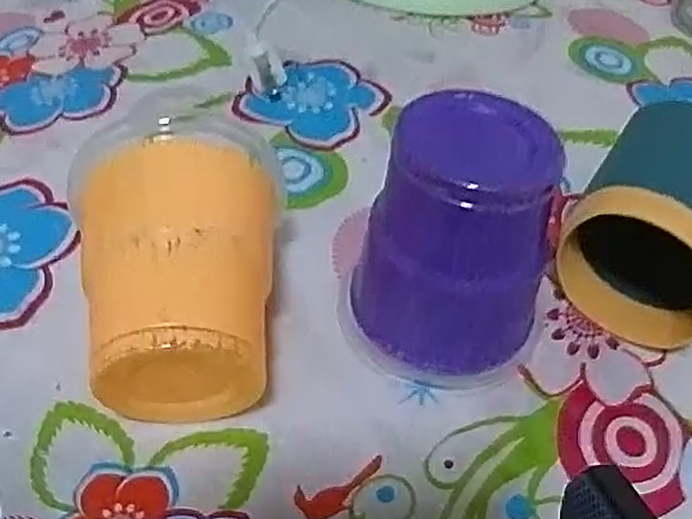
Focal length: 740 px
### Should someone behind the camera, looking the same way, grab the purple cup with their right or left hand to avoid reaching across their body?
A. left
B. right
B.

### Sorting the image centre and the purple cup by x descending, which comes first, the object or the centre?
A. the centre
B. the object
B.

